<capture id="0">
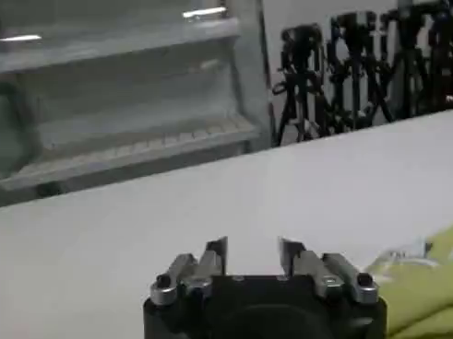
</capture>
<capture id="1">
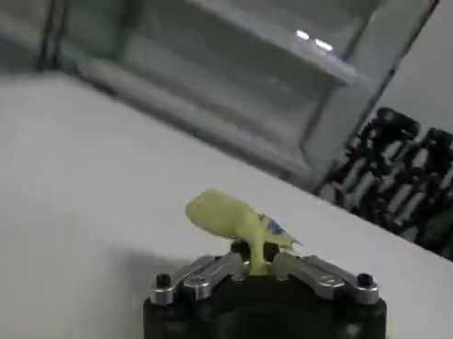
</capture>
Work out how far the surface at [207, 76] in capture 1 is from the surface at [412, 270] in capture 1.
1.139 m.

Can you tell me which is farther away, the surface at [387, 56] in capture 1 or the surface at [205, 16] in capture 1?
The surface at [205, 16] in capture 1.

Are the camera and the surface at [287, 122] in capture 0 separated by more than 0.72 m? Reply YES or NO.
YES.

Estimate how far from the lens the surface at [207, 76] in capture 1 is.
1.399 m.

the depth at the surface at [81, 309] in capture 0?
0.310 m.

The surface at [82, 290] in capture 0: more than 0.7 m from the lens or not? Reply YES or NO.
NO.

